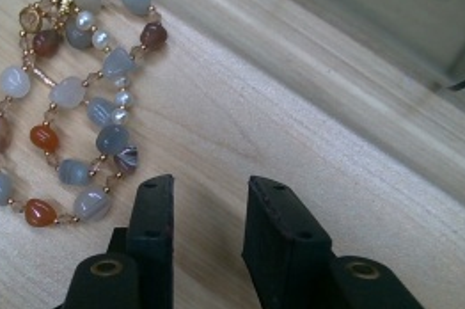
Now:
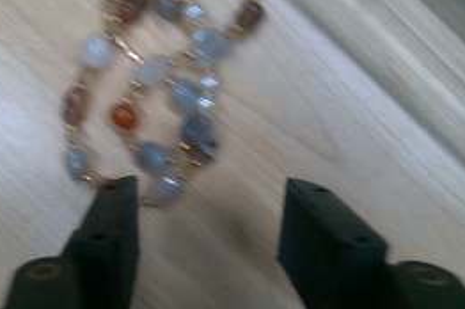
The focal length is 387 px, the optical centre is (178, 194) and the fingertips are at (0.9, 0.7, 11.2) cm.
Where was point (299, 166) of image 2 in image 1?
[221, 167]
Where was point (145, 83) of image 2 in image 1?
[59, 103]
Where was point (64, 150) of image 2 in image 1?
out of view
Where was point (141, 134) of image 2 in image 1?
[63, 153]
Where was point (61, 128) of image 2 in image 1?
out of view
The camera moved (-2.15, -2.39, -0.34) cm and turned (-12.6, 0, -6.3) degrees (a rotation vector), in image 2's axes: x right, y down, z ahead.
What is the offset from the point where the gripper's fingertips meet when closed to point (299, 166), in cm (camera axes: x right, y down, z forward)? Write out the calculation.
In image 1: (221, 167)
Lens distortion: small
With the camera's turn undone = (221, 167) rotated by (12.6, 0, 6.3) degrees = (230, 84)
Parallax in y = 84 − 166 = -82 px
Pixels from centre = 84 − 194 = -110 px
Depth = (focal length × move down − pixels from centre × move ahead) / parallax = (387 × (-2.39) − (-110) × (-0.34)) / (-82) = (-924.93 − 37.4) / (-82) = -962.33 / (-82) = 11.7 cm
Right of the camera = (x − centre x) × depth / focal length = (299 − 178) × 11.7 / 387 = 3.7 cm
Down from the camera = (y − centre y) × depth / focal length = (166 − 194) × 11.7 / 387 = -0.8 cm
Offset = (right, down, depth) − fingertips = (3.7, -0.8, 11.7) − (0.9, 0.7, 11.2) = (2.8, -1.5, 0.5) cm
Between the fingers? maybe
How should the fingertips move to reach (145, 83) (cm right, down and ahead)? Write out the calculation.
In image 1: (59, 103)
Lens distortion: small
With the camera's turn undone = (59, 103) rotated by (12.6, 0, 6.3) degrees = (65, -7)
Parallax in y = -7 − 83 = -90 px
Pixels from centre = -7 − 194 = -201 px
Depth = (focal length × move down − pixels from centre × move ahead) / parallax = (387 × (-2.39) − (-201) × (-0.34)) / (-90) = (-924.93 − 68.34) / (-90) = -993.27 / (-90) = 11.0 cm
Right of the camera = (x − centre x) × depth / focal length = (145 − 178) × 11.0 / 387 = -0.9 cm
Down from the camera = (y − centre y) × depth / focal length = (83 − 194) × 11.0 / 387 = -3.2 cm
Offset = (right, down, depth) − fingertips = (-0.9, -3.2, 11.0) − (0.9, 0.7, 11.2) = (-1.8, -3.9, -0.2) cm
Between the fingers? no
